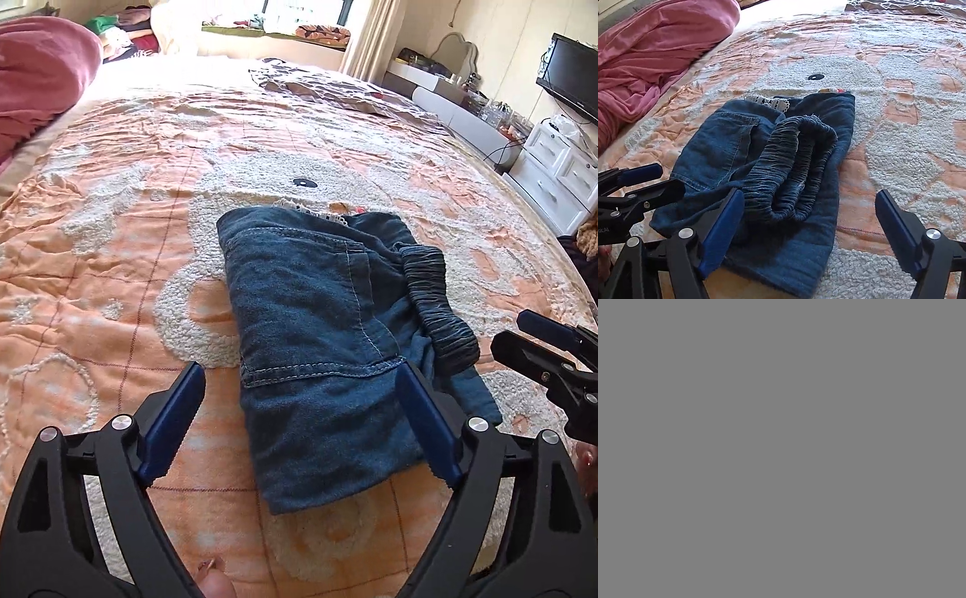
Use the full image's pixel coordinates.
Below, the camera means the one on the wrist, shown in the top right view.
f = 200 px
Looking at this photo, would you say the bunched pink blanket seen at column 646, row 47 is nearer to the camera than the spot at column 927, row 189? No
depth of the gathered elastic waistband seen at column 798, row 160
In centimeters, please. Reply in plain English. Seen from the camera, the gathered elastic waistband seen at column 798, row 160 lies at a depth of 17.4 cm.
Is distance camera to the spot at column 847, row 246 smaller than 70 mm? No
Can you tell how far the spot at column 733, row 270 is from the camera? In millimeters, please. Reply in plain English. Along the camera's viewing axis, the spot at column 733, row 270 is 159 mm out.
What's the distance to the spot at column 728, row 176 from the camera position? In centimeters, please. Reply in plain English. The range from the camera to the spot at column 728, row 176 is 18.5 cm.
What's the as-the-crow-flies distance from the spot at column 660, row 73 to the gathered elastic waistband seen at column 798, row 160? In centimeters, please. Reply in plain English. A string stretched from the spot at column 660, row 73 to the gathered elastic waistband seen at column 798, row 160 would measure 72.8 cm.
